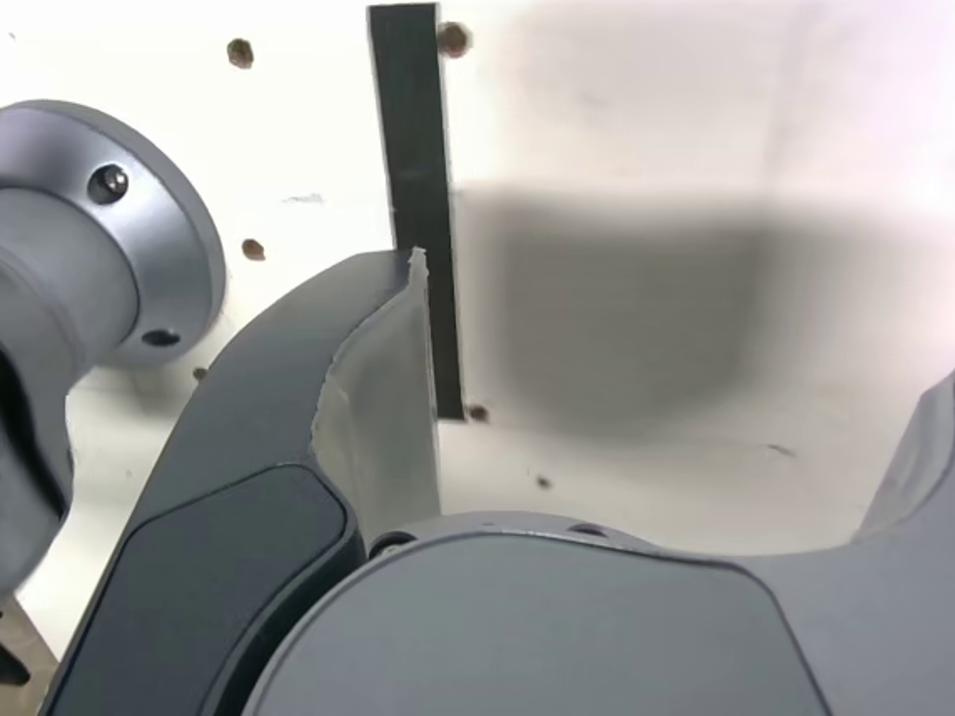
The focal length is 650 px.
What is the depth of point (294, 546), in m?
0.07
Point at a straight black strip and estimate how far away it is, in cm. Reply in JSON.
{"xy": [401, 27], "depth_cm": 18.1}
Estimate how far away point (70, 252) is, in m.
0.20
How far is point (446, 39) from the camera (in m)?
0.18
